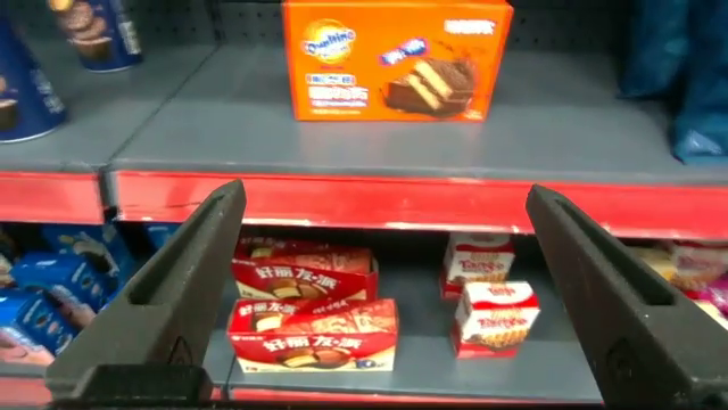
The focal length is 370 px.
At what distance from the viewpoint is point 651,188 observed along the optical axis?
0.285 metres

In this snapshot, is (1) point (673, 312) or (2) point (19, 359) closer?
(1) point (673, 312)

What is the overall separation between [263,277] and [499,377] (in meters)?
0.399

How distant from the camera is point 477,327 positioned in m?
0.529

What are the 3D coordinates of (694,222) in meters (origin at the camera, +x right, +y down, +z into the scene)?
(0.262, 0.015, 0.293)

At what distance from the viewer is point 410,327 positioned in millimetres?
619

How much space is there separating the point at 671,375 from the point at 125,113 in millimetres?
422

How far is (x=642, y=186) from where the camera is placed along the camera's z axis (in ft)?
0.937

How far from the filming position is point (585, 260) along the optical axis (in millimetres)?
91

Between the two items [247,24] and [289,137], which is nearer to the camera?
[289,137]

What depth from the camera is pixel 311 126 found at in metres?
0.336

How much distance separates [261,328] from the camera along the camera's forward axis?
50.7 cm

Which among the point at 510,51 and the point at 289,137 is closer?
the point at 289,137

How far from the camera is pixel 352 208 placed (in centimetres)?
29.4

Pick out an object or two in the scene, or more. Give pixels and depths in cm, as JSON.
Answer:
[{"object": "orange box", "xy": [393, 63], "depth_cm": 30.9}]

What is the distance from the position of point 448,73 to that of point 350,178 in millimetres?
124

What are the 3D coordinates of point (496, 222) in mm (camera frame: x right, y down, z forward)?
(106, 15, 296)

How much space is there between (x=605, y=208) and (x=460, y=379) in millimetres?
374
